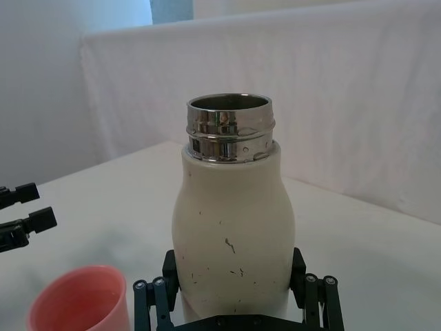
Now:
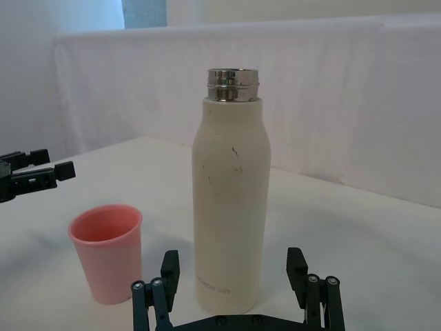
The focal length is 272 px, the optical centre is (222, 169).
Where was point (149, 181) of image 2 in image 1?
[165, 200]
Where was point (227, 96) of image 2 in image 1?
[218, 152]
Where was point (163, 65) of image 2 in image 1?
[185, 64]
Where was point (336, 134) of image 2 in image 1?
[394, 149]
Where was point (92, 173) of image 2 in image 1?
[107, 188]
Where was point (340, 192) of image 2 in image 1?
[397, 224]
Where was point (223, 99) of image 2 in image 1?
[211, 158]
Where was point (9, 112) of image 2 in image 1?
[39, 117]
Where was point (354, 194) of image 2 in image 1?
[417, 228]
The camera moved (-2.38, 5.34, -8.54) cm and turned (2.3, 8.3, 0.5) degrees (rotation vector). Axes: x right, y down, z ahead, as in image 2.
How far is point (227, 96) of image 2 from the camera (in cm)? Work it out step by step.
In image 1: (218, 152)
Lens distortion: small
With the camera's turn undone = (218, 152) rotated by (-2.3, -8.3, -0.5) degrees = (178, 163)
Disparity in y = 163 - 96 = 67 px
Pixels from centre = 163 - 169 = -6 px
Depth = (focal length * move down - pixels from centre * move ahead) / disparity = (272 * 5.34 - (-6) * (-8.54)) / 67 = (1452.48 - 51.24) / 67 = 1401.24 / 67 = 20.9 cm
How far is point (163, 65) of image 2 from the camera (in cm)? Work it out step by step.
In image 1: (185, 64)
Lens distortion: small
With the camera's turn undone = (185, 64) rotated by (-2.3, -8.3, -0.5) degrees = (144, 74)
Disparity in x = 144 - 163 = -19 px
Pixels from centre = 144 - 222 = -78 px
Depth = (focal length * move right - pixels from centre * move ahead) / disparity = (272 * (-2.38) - (-78) * (-8.54)) / (-19) = (-647.36 - 666.12) / (-19) = -1313.48 / (-19) = 69.1 cm
